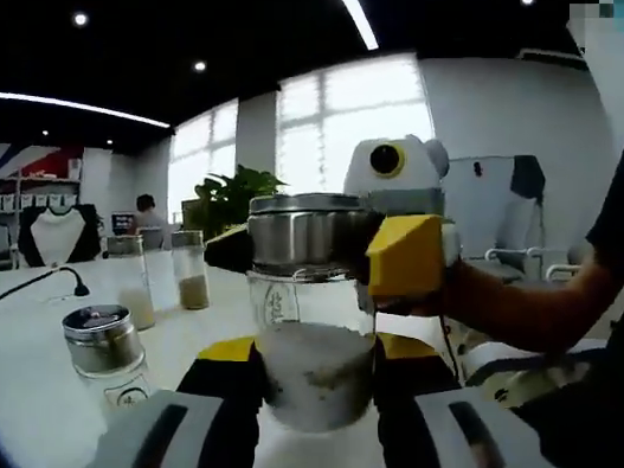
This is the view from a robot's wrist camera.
Q: Could you estimate how far the point at x=271, y=94 is from the camera?
A: 9.0 ft
Q: Could you estimate how far the point at x=430, y=236 is from the camera?
A: 0.2 ft
Q: Could you estimate how far the point at x=432, y=85 is from the camera?
A: 6.2 ft
Q: Could you estimate how far the point at x=356, y=359 is from the camera?
A: 0.3 ft
Q: Could you estimate how far the point at x=362, y=132 is from the camera?
A: 7.6 ft
Q: Could you estimate how far the point at x=457, y=81 is from the camera?
A: 5.8 ft
Q: What's the z-distance of the point at x=463, y=108 from the camera?
A: 5.8 ft
Q: How far do you reckon the point at x=362, y=132 is from the point at x=463, y=108?
A: 3.5 ft
